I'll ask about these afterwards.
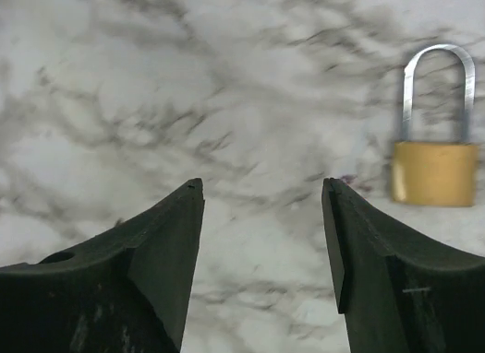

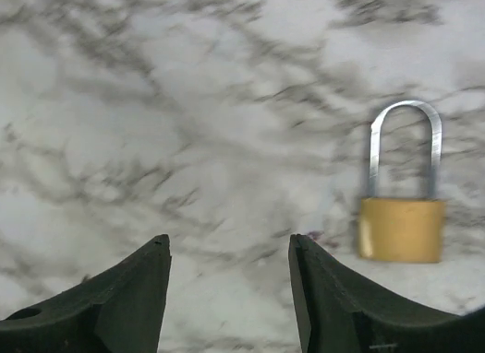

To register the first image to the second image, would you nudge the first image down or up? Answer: down
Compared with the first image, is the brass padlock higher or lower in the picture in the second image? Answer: lower
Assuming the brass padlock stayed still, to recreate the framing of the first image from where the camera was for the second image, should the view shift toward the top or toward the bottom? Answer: toward the bottom
